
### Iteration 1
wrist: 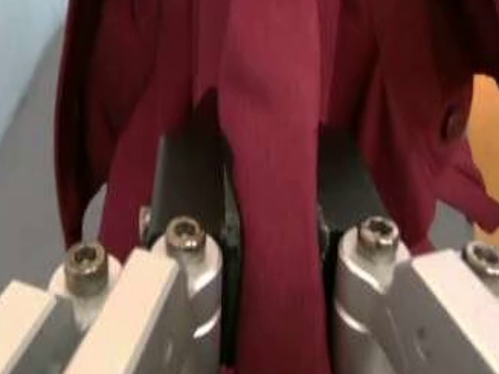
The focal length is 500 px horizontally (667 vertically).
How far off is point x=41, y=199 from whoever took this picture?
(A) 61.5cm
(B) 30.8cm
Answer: (A)
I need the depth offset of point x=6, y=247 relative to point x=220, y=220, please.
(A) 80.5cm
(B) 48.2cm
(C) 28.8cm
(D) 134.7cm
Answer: (B)
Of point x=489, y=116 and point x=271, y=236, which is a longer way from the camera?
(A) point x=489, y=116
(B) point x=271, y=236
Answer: (A)

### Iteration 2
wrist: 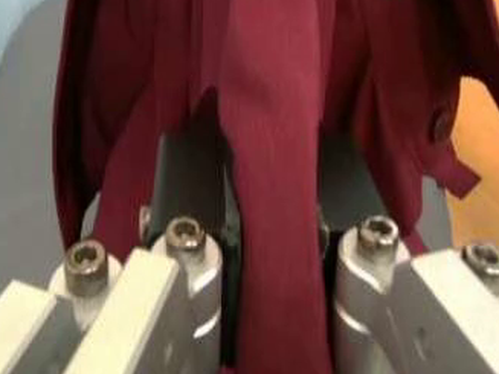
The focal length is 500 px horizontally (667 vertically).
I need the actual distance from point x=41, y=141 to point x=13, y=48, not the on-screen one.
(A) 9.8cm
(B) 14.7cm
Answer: (B)
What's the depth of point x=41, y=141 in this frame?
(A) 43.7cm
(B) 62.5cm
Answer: (B)
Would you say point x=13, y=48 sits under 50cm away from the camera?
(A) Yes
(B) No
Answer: (B)

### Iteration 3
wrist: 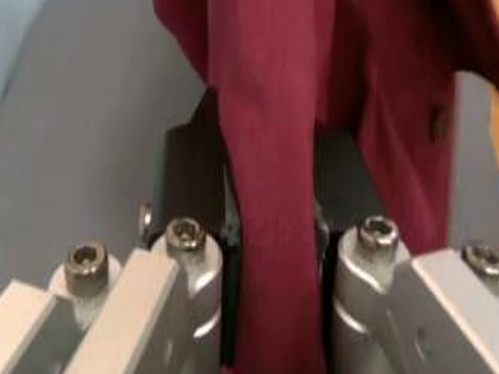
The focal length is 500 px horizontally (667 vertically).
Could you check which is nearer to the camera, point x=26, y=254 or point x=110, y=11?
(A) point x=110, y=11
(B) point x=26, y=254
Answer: (B)

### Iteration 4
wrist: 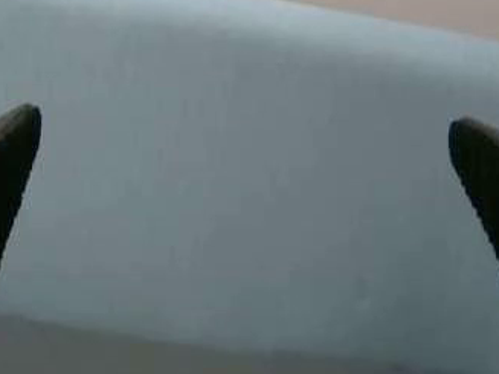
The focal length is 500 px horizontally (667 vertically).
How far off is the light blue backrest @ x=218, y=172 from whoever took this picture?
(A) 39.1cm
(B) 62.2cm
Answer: (A)
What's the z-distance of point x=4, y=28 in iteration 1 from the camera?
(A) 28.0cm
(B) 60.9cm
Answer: (B)
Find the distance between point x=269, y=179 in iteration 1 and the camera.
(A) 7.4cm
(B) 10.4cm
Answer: (B)
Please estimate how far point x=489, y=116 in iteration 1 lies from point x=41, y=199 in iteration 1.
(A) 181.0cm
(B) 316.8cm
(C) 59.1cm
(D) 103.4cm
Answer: (D)
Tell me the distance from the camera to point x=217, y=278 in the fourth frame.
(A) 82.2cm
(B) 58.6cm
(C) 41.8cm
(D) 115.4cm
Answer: (C)
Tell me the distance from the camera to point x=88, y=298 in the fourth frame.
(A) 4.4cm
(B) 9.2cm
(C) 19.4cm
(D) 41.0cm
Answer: (D)
